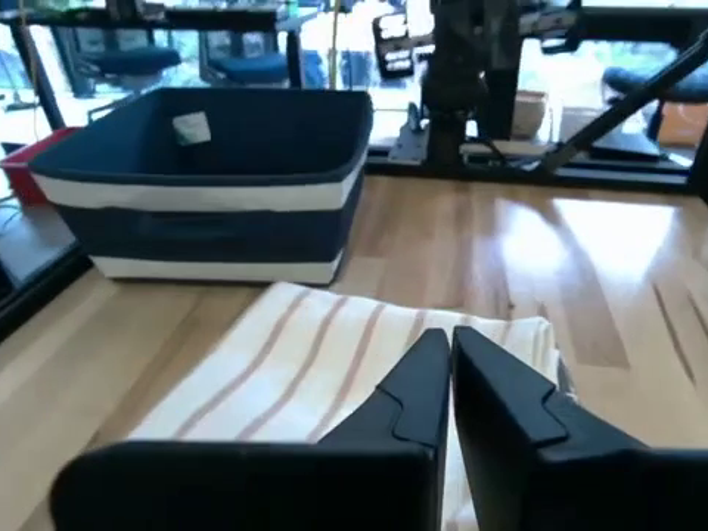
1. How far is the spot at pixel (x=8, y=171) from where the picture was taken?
2466 mm
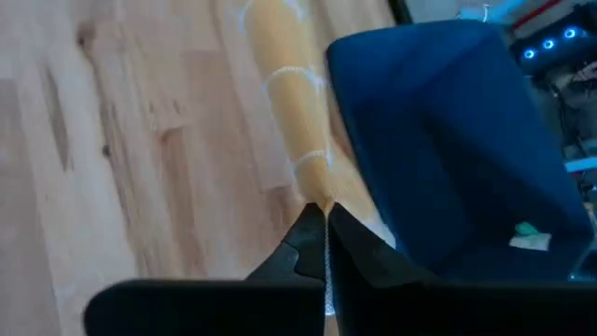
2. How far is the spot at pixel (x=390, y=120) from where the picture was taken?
409 mm
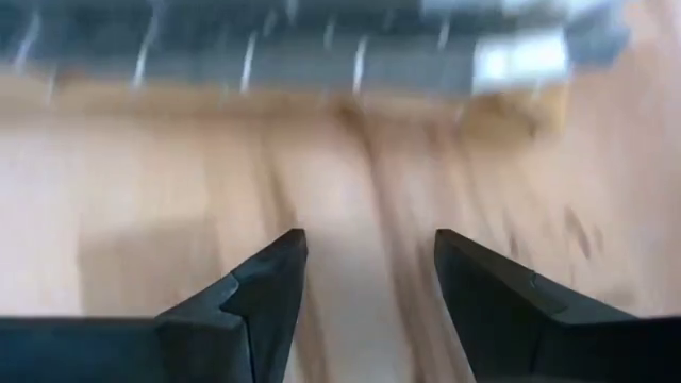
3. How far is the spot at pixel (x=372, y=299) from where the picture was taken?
101 mm
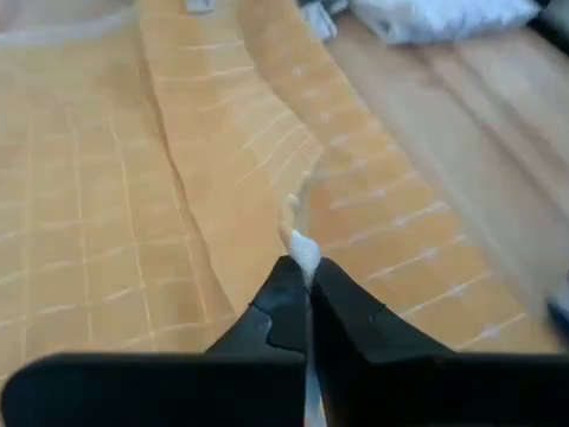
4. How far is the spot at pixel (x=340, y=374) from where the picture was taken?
73 mm
